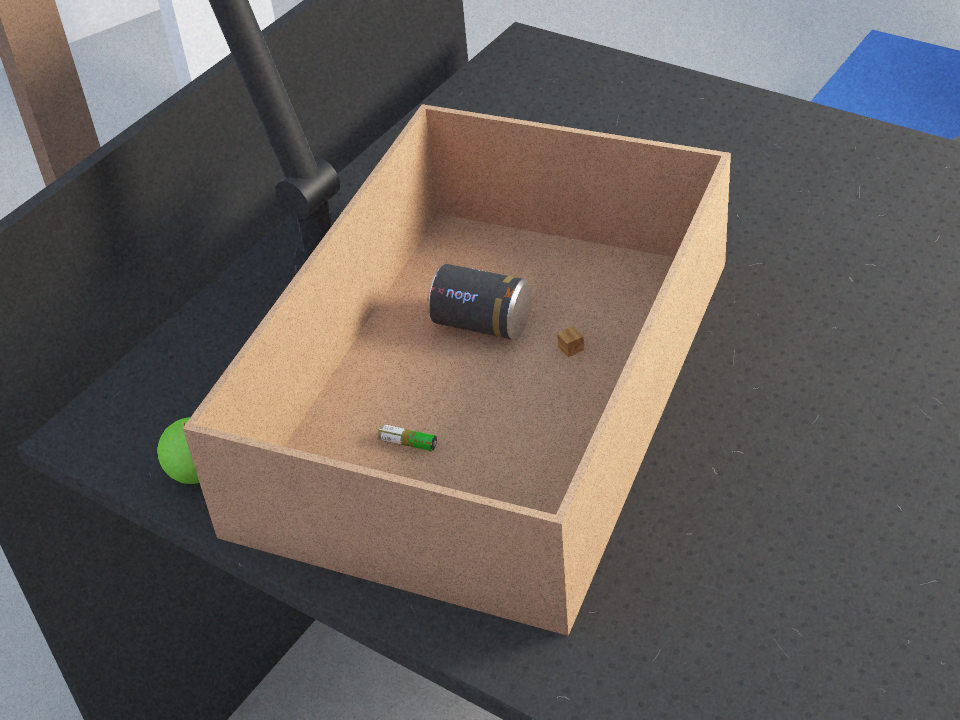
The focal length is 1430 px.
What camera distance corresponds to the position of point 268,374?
5.106 ft

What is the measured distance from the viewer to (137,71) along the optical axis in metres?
4.088

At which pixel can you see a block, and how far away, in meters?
(570, 341), 1.687 meters

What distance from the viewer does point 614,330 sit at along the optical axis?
1729mm

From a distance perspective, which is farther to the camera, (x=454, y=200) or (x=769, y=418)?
(x=454, y=200)

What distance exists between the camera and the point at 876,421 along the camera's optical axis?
1.590 metres

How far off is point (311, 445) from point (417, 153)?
1.383 feet

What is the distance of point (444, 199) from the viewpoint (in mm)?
1903

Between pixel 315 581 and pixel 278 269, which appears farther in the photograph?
pixel 278 269

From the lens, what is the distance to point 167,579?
2.192 m

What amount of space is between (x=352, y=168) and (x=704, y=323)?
584mm

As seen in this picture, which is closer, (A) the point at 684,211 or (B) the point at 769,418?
(B) the point at 769,418

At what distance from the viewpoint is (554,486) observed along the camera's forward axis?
5.095 ft

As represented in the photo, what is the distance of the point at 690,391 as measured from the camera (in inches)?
64.85

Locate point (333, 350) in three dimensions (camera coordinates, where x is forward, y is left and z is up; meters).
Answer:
(1.701, 0.174, 0.011)

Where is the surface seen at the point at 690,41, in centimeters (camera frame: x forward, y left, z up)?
(397.5, -58.5, 88.5)

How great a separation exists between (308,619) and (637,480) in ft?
3.939

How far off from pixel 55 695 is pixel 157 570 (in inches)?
21.38
